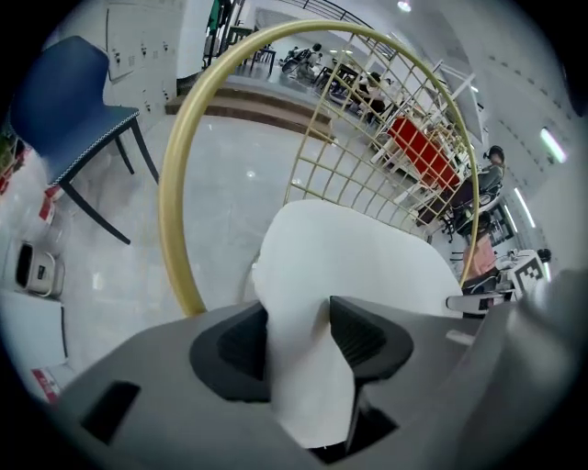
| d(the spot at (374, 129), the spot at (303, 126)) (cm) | 153.5 |
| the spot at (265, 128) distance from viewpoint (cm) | 108.7 |
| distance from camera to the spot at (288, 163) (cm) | 96.9 |
